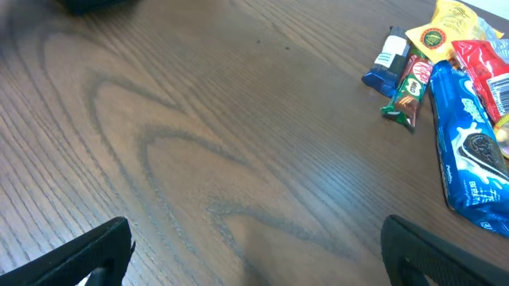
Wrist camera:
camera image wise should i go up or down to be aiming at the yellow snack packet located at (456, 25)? up
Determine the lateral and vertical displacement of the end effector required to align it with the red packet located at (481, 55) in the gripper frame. 26.0 cm right and 4.0 cm up
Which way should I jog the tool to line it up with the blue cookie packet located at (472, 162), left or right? right
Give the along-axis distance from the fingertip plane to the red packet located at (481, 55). 23.7 cm
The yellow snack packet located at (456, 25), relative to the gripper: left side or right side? right
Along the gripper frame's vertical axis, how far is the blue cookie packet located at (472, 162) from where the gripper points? 3.0 cm down
